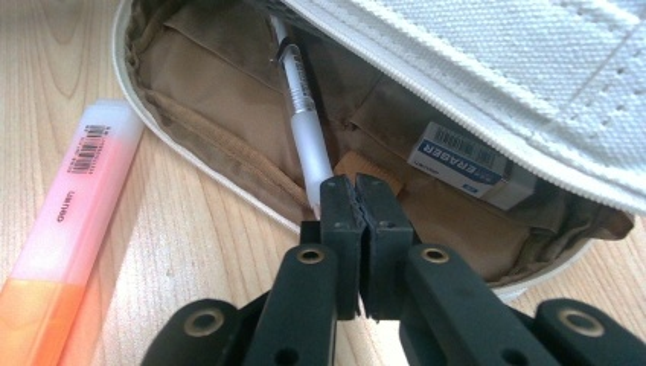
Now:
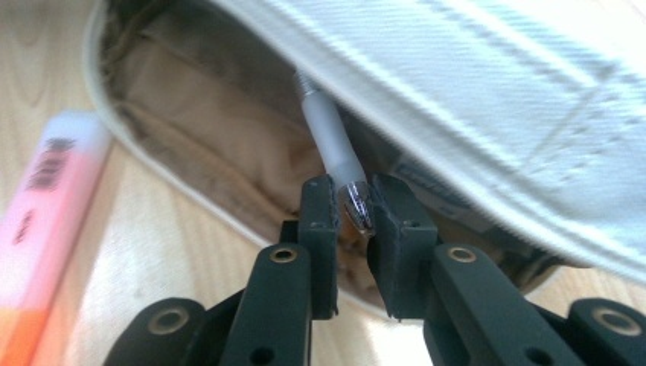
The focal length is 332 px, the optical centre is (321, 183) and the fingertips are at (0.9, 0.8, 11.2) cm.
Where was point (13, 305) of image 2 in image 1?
[57, 278]
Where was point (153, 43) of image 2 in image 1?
[176, 34]
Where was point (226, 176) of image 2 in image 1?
[250, 159]
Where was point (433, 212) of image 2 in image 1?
[455, 191]
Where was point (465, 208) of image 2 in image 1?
[490, 184]
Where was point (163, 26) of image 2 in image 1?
[186, 17]
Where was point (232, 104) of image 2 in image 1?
[253, 91]
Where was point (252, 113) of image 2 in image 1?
[273, 99]
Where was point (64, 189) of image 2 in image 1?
[101, 172]
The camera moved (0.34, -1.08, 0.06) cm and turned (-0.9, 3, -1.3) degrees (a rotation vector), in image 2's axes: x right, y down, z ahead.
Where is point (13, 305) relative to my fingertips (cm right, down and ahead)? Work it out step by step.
Match in image 1: (57, 278)
Lens distortion: small
Without the rotation = (57, 278) rotated by (0.9, -3, 1.3) degrees = (26, 270)
Parallax in y = 270 - 305 = -35 px
Pixels from centre = 270 - 183 = 87 px
Depth = (focal length · move down - pixels from centre · move ahead) / parallax = (332 · (-1.08) - 87 · 0.06) / (-35) = (-358.56 - 5.22) / (-35) = -363.78 / (-35) = 10.4 cm
Right of the camera = (x - centre x) · depth / focal length = (13 - 321) · 10.4 / 332 = -9.6 cm
Down from the camera = (y - centre y) · depth / focal length = (305 - 183) · 10.4 / 332 = 3.8 cm
From the fingertips = (right, down, depth) - fingertips = (-9.6, 3.8, 10.4) - (0.9, 0.8, 11.2) = (-10.5, 3.0, -0.8) cm
If I closed now, would that point be between the fingertips? no
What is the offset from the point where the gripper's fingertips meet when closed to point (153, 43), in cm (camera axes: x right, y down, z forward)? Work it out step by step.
Match in image 1: (176, 34)
Lens distortion: small
Without the rotation = (176, 34) rotated by (0.9, -3, 1.3) degrees = (157, 20)
Parallax in y = 20 - 43 = -23 px
Pixels from centre = 20 - 183 = -163 px
Depth = (focal length · move down - pixels from centre · move ahead) / parallax = (332 · (-1.08) - (-163) · 0.06) / (-23) = (-358.56 - (-9.78)) / (-23) = -348.78 / (-23) = 15.2 cm
Right of the camera = (x - centre x) · depth / focal length = (153 - 321) · 15.2 / 332 = -7.7 cm
Down from the camera = (y - centre y) · depth / focal length = (43 - 183) · 15.2 / 332 = -6.4 cm
From the fingertips = (right, down, depth) - fingertips = (-7.7, -6.4, 15.2) - (0.9, 0.8, 11.2) = (-8.6, -7.2, 4.0) cm
If I closed now, would that point be between the fingertips? no
